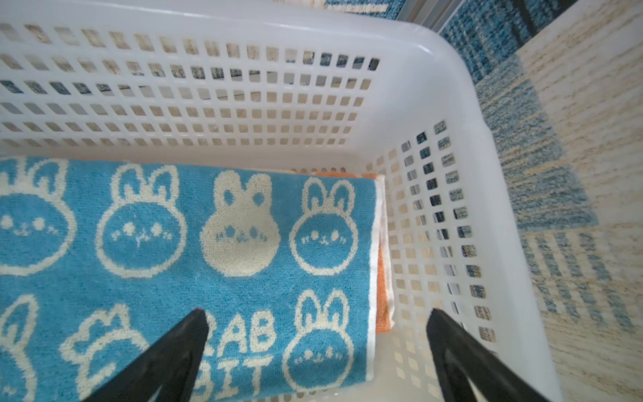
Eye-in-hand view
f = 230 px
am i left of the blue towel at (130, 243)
No
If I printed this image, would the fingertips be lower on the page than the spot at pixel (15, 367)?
No.
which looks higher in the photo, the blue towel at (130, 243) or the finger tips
In the photo, the blue towel at (130, 243) appears higher than the finger tips.
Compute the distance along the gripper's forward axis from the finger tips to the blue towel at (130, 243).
Moving straight along its axis, the tool tip reaches the level of the blue towel at (130, 243) after 5.2cm.
